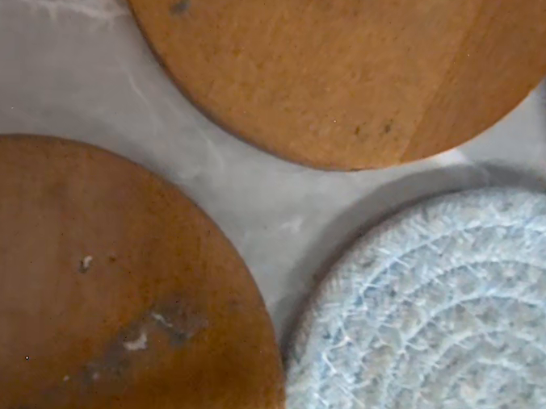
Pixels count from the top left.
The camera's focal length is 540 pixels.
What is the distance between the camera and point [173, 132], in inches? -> The depth is 4.8 in.
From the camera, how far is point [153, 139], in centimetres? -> About 12.2 cm from the camera.
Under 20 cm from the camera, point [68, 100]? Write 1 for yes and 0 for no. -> 1
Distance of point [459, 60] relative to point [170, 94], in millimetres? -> 64 mm or so.
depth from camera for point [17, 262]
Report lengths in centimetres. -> 10.7 cm from the camera.
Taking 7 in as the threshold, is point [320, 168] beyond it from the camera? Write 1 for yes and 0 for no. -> 0
